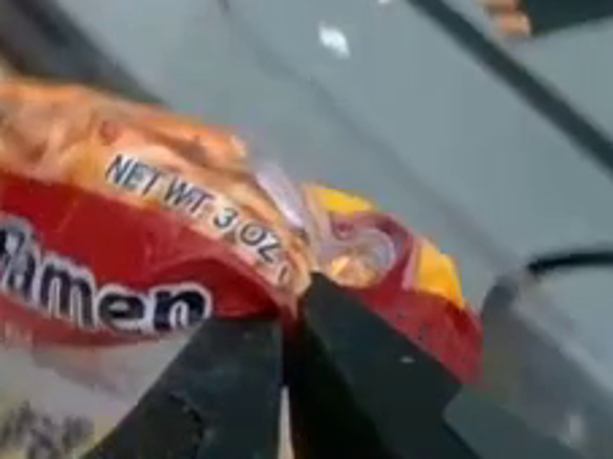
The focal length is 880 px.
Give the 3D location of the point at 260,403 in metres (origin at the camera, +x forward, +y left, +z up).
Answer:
(0.073, 0.004, -0.014)

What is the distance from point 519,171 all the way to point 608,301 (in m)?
0.246

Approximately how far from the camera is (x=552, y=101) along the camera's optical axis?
1621mm

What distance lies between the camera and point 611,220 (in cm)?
154.9

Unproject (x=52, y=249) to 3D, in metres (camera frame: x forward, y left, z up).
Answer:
(0.104, 0.031, -0.003)

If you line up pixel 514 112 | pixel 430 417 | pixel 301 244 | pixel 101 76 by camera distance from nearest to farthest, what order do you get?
1. pixel 430 417
2. pixel 301 244
3. pixel 101 76
4. pixel 514 112

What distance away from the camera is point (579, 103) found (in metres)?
1.647

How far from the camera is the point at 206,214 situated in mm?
104

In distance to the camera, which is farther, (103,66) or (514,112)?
(514,112)

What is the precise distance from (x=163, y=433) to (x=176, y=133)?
0.183 ft

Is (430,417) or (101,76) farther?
(101,76)

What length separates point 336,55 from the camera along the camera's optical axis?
1.486 m

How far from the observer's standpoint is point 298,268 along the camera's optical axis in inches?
4.14

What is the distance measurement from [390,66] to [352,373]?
1.477 metres

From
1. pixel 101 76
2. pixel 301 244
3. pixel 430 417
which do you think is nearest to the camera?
pixel 430 417

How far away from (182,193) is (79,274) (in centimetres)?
1.6

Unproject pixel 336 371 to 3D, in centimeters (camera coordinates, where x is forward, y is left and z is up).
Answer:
(8.0, -0.2, -1.2)

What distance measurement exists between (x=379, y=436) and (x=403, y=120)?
1430 millimetres

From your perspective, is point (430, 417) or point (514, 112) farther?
point (514, 112)

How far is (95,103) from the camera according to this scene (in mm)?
116

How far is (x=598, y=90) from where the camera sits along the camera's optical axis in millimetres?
1681

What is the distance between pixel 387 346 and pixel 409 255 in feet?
0.130

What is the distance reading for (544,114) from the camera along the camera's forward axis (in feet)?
5.246
